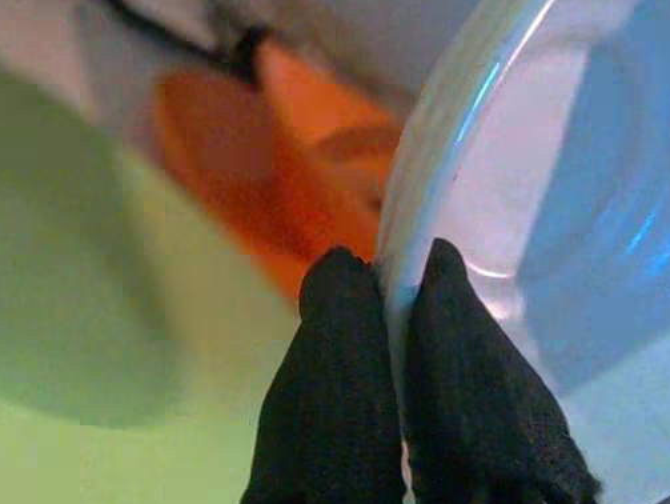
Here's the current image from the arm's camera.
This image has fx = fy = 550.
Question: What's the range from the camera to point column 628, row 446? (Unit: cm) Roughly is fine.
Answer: 16 cm

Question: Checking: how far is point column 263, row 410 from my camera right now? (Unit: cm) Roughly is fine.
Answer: 7 cm

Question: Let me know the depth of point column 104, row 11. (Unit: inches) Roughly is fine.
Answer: 13 in

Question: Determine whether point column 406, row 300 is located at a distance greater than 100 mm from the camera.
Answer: No

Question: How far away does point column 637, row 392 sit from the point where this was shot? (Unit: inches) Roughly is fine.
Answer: 6 in

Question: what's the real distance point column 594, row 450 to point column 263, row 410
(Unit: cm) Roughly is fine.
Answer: 13 cm

